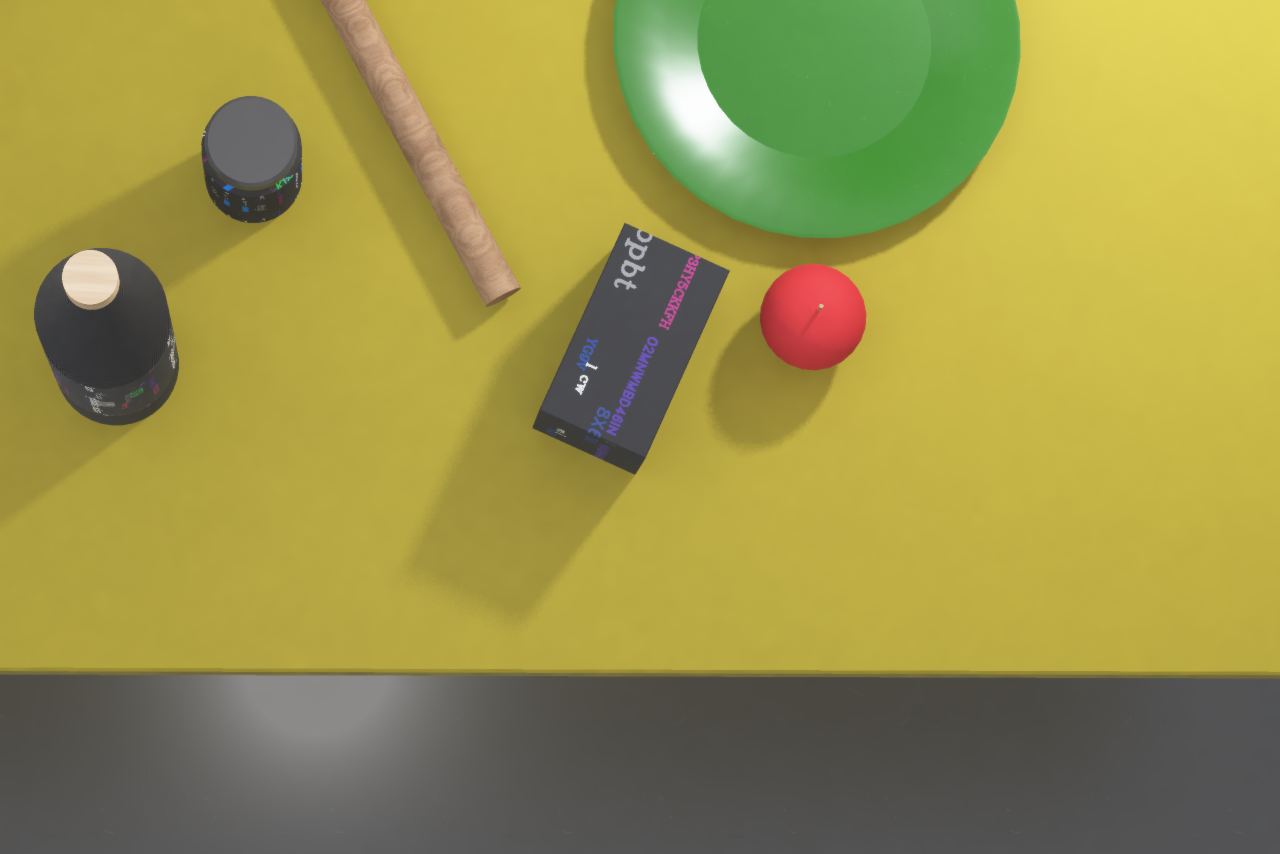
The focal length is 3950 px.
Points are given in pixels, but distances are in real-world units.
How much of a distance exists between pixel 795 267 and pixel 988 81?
17.9 centimetres

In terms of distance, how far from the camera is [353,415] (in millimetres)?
2445

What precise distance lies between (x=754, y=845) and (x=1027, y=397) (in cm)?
77.3

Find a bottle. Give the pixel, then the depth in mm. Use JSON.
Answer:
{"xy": [108, 335], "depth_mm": 2212}

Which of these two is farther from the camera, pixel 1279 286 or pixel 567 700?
pixel 567 700

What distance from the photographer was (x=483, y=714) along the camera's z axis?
10.336ft

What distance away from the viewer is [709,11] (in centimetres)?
249.6

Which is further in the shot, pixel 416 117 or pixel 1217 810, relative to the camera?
pixel 1217 810

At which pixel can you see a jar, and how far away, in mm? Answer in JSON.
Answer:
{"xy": [252, 159], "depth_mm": 2353}

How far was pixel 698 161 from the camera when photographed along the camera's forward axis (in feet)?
8.106

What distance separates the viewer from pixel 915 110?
2497mm

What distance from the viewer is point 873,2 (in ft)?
8.221

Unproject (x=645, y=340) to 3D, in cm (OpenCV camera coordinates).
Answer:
(0.3, -5.2, 238.9)

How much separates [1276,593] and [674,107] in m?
0.485

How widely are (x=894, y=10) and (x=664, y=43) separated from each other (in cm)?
14.9

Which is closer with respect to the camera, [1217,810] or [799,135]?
[799,135]

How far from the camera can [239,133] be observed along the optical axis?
7.726 ft

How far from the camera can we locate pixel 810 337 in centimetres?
241.8

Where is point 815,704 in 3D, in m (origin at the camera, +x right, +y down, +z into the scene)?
(0.141, 0.223, 3.173)
